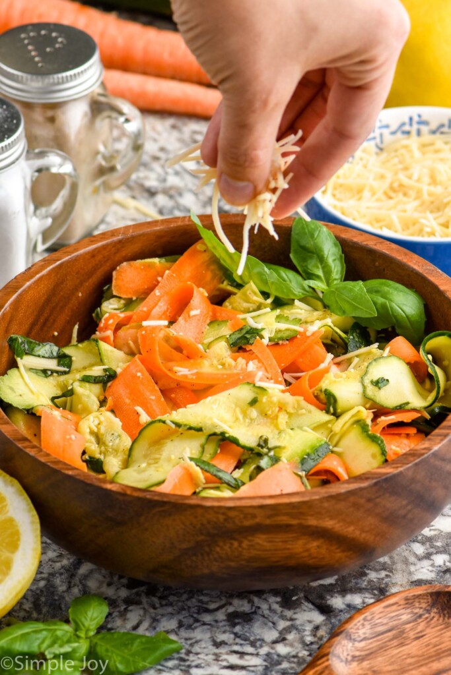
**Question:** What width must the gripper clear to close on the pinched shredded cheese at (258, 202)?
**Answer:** 4.6 cm

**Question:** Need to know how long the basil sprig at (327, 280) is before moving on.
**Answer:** 11.9 cm

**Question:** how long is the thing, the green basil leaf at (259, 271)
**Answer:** 7.0 cm

